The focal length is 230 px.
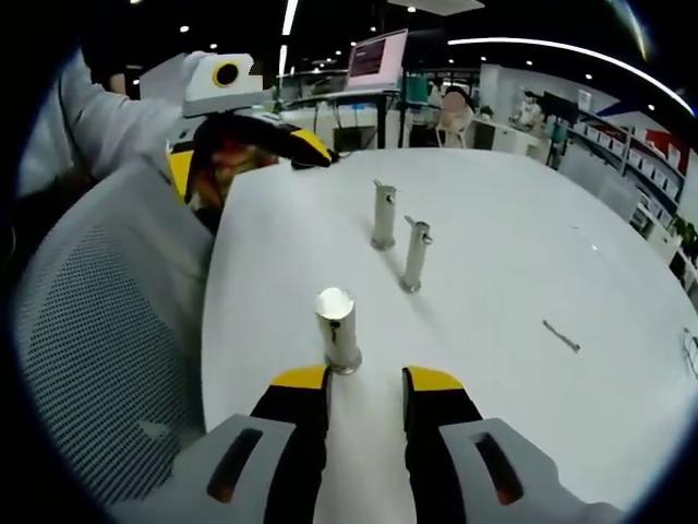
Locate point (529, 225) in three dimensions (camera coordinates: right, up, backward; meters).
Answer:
(0.271, 0.065, -0.292)

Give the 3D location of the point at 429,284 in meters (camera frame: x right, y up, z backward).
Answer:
(0.063, -0.017, -0.203)

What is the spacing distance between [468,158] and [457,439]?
0.695 meters

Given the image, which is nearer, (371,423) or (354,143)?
(371,423)

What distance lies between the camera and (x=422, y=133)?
197.0 centimetres

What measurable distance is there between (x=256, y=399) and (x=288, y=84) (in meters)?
5.427

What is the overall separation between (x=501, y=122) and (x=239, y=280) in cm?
536.5

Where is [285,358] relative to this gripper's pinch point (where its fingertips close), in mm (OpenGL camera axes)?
(-57, -4, -24)

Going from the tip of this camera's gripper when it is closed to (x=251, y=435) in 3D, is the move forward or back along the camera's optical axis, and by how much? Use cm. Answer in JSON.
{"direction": "back", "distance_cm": 7.2}

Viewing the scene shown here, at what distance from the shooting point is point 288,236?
0.263 m

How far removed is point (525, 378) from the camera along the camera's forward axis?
0.126 m

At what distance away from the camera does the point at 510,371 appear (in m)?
0.132

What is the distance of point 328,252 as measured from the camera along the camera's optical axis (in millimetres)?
238

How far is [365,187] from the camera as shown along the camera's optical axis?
1.212ft

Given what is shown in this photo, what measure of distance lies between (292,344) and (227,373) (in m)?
0.057

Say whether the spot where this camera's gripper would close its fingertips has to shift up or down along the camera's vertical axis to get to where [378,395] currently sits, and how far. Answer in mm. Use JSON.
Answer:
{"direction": "down", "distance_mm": 21}

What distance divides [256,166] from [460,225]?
95.3 cm

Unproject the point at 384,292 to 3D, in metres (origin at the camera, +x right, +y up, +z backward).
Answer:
(0.021, -0.022, -0.197)

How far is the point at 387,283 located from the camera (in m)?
0.205

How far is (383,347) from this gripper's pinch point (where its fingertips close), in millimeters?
35

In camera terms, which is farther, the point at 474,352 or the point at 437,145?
the point at 437,145

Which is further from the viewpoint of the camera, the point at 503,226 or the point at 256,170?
the point at 256,170

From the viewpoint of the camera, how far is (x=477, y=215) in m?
0.303

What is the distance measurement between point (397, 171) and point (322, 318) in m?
0.403

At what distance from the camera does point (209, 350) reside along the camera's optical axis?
5.82 inches

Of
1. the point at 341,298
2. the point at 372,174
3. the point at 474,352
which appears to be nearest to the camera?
the point at 341,298

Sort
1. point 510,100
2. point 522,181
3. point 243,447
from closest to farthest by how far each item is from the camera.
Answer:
point 243,447
point 522,181
point 510,100
